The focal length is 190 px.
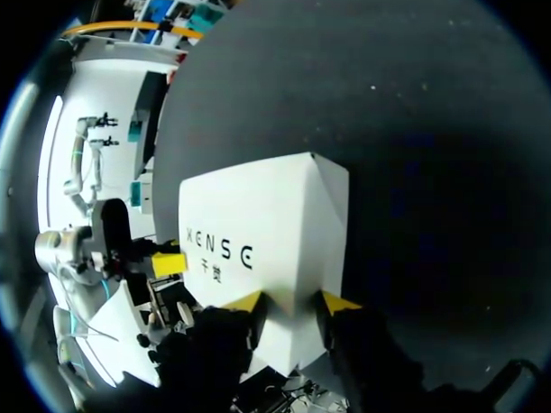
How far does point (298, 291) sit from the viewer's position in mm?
92

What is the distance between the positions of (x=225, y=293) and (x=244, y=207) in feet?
0.250

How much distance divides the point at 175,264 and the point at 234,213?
146 millimetres

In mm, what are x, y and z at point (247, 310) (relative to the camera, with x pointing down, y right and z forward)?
(48, -14, 78)

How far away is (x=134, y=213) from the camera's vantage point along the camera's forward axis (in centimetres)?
233.5

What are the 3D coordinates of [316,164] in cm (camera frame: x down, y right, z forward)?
(-2.2, 2.1, 9.3)

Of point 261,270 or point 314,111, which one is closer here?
point 261,270

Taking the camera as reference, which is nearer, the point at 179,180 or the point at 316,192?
the point at 316,192

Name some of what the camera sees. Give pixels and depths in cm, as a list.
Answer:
- box (267, 231): 10.4 cm

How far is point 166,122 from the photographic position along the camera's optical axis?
0.511 m

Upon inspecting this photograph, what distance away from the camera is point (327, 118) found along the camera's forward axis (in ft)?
0.414

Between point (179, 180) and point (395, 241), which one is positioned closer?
point (395, 241)

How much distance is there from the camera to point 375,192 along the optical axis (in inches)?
4.14

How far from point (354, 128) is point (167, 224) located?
491 millimetres

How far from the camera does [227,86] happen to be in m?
0.228

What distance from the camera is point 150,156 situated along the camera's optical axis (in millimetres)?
1015

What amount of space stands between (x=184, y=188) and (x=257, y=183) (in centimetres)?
14.4

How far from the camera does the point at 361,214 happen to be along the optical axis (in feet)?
0.369
